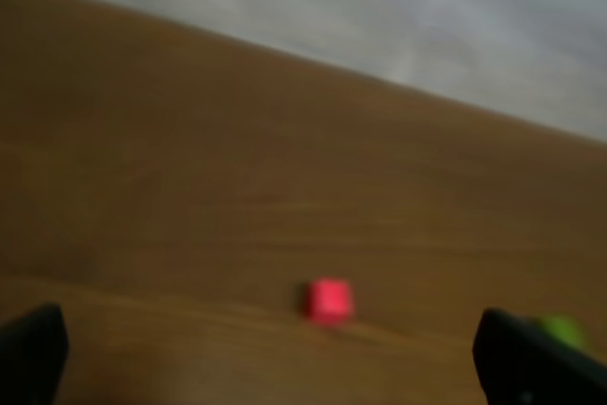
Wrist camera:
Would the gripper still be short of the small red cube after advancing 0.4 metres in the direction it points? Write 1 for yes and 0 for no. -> 0
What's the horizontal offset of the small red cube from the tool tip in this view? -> right by 0.039 metres
